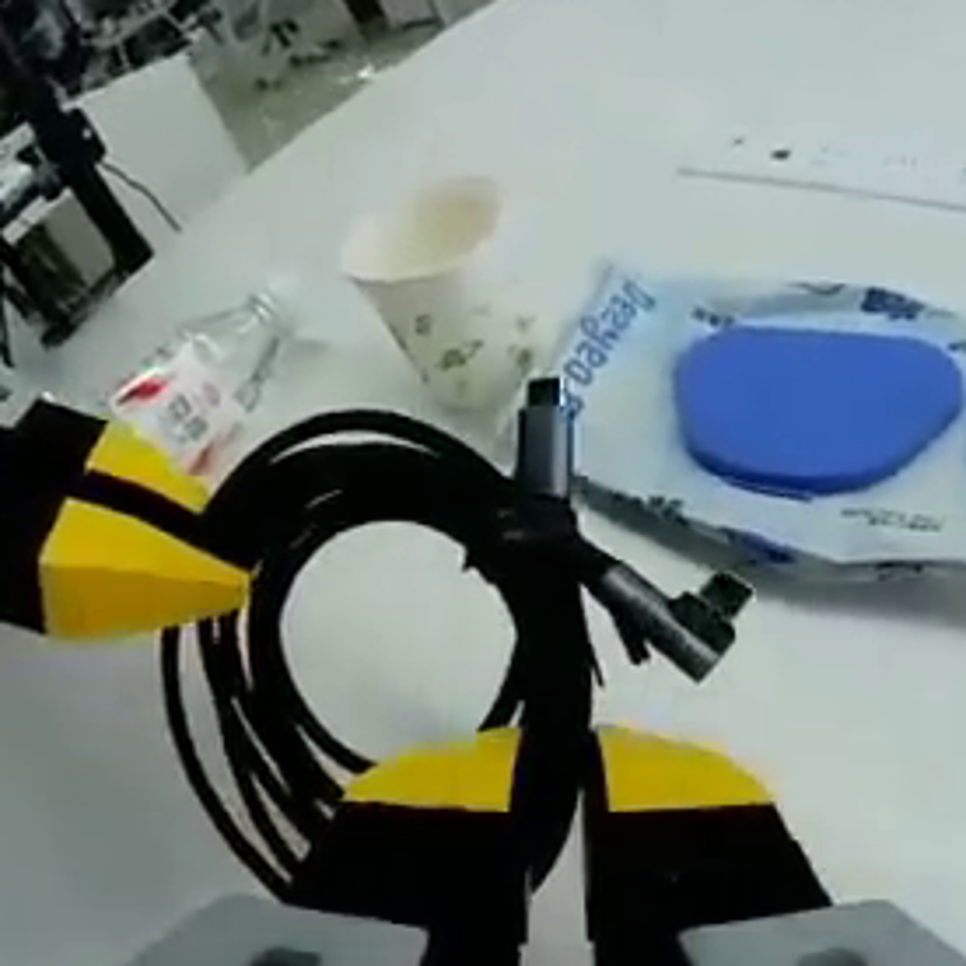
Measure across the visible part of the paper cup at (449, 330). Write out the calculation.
Real size ≈ 9.8 cm
Edge pixels: (413, 196), (472, 412)
Size in the image = √((472 - 413)² + (412 - 196)²) = 224 px
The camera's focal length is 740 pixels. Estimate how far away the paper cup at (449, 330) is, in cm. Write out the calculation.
Distance = focal length × real size / size in the image = 740 × 9.8 / 224 = 32.4 cm
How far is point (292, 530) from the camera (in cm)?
16.0
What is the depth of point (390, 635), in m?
0.256
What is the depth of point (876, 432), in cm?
22.4
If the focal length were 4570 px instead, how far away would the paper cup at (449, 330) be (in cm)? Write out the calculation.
Distance = focal length × real size / size in the image = 4570 × 9.8 / 224 = 199.9 cm
